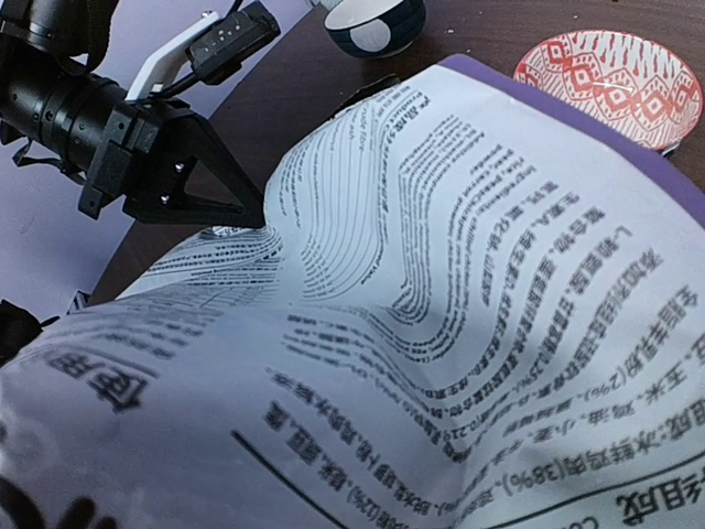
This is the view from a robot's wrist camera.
Question: which of the surface at (x=262, y=34) and the surface at (x=184, y=201) does the camera see from farther away
Answer: The surface at (x=184, y=201)

Question: Estimate depth: the surface at (x=318, y=42).
Answer: Approximately 48.9 cm

Question: Checking: how far is the surface at (x=329, y=107) from the surface at (x=263, y=42)?
Answer: Approximately 20.7 cm

Question: Give the depth of the surface at (x=500, y=67) relative to the camera.
Answer: Approximately 28.7 cm

Question: Quick one: depth of the surface at (x=263, y=42)?
Answer: Approximately 17.8 cm

Question: I want to know how far the surface at (x=329, y=107) is from the camera.
Answer: Approximately 37.8 cm

Question: please estimate depth for the surface at (x=413, y=69)
Answer: Approximately 34.3 cm

Question: Could you work out the distance between the surface at (x=318, y=42) and the surface at (x=413, y=69)?
Answer: Approximately 22.8 cm

